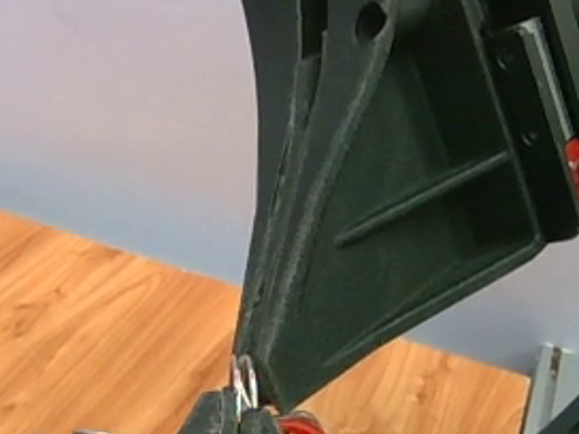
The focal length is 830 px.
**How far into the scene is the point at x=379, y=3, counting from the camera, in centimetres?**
17.8 centimetres

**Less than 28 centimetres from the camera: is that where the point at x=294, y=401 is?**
yes

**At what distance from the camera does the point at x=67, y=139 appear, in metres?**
0.899 metres

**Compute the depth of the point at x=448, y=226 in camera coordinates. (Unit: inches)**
7.6 inches

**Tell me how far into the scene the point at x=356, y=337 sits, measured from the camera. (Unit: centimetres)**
17.3 centimetres

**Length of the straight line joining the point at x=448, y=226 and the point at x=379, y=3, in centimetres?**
5.1 centimetres

